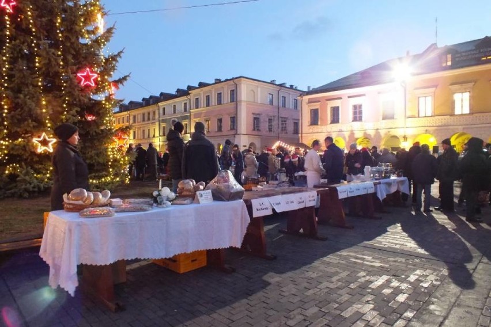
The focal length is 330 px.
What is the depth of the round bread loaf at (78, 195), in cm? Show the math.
Endpoints: (68, 194), (87, 194)
Actual span ≈ 19.5 cm
Apparent span = 87 − 68 = 19 px
Distance = focal length × actual span / apparent span = 330 × 19.5 / 19 = 338.7 cm
